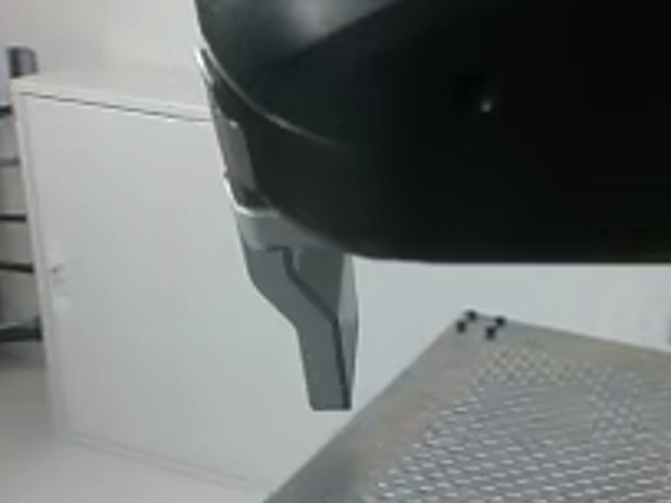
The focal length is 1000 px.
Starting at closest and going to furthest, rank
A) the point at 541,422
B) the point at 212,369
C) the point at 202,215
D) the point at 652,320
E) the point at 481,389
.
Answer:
the point at 541,422 < the point at 481,389 < the point at 652,320 < the point at 202,215 < the point at 212,369

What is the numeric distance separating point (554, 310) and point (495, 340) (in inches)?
21.90

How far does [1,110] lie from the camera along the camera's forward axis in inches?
85.33

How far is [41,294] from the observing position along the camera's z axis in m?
1.935

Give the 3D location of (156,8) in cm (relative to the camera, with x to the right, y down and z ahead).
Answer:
(-31.9, -43.8, 191.7)

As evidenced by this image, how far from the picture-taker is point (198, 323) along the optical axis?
1.783 metres

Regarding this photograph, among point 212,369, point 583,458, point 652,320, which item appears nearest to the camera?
point 583,458

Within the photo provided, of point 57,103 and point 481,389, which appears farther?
point 57,103

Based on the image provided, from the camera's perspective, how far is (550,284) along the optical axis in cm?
144.4

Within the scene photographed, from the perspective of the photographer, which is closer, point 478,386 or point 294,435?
point 478,386

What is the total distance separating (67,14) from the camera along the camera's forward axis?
2.015 m

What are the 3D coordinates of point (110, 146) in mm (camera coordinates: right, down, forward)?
(-368, -171, 1737)

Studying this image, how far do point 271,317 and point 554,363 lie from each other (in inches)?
34.62

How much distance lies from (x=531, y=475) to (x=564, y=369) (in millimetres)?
177

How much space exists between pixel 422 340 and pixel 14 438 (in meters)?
0.966

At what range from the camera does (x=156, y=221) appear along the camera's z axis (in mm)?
1748

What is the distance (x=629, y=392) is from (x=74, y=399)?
140.3 centimetres

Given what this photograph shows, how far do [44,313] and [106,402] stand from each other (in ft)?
0.660

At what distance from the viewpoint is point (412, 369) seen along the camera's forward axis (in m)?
0.867

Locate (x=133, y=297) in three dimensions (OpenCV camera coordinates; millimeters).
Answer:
(-356, 84, 1833)

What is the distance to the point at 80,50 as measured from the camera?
2.027 metres

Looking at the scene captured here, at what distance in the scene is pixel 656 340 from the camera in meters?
1.394
